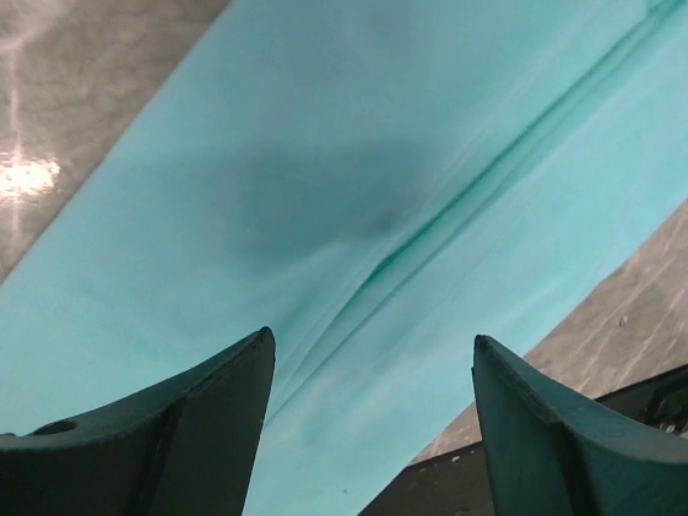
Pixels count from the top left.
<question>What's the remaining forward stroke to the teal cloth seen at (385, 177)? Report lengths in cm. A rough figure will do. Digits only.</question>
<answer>8</answer>
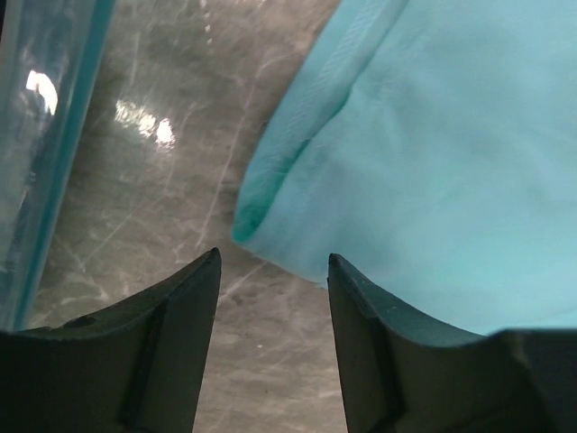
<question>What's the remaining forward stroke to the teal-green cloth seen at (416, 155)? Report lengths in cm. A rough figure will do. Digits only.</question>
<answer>5</answer>
